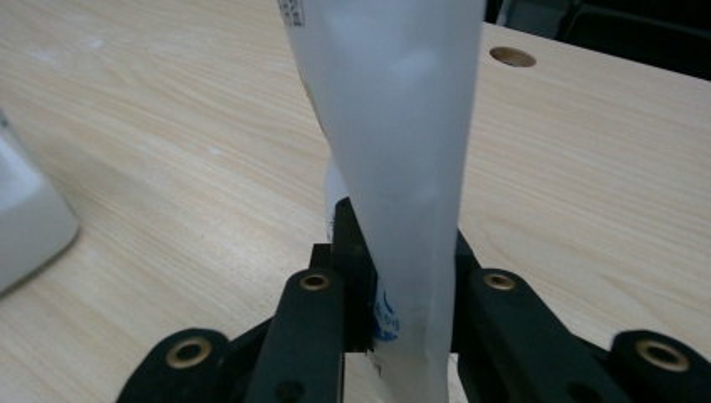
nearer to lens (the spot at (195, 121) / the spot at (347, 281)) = spot at (347, 281)
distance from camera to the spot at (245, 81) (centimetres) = 30.5
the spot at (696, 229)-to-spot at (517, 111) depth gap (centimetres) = 8.2
